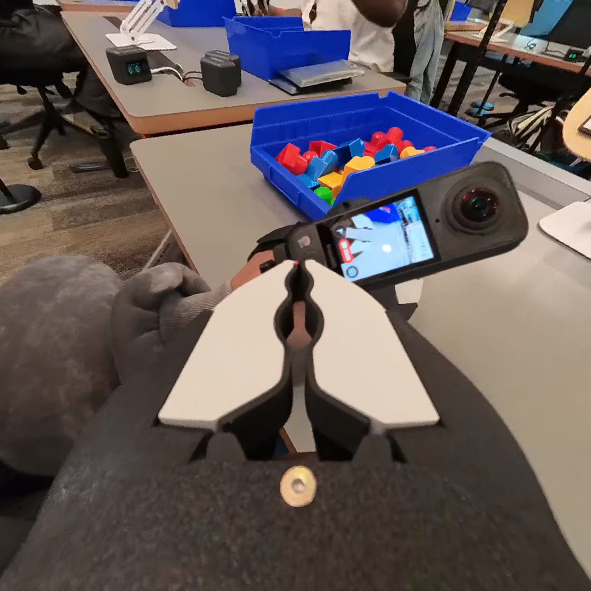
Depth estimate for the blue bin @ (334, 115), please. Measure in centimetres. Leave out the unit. 48.4
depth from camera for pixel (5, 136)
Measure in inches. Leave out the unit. 77.2
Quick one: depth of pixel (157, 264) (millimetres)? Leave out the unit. 615
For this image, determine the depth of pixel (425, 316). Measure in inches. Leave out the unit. 12.7
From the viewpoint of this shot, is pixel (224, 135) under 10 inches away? Nope.
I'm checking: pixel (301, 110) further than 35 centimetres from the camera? Yep.
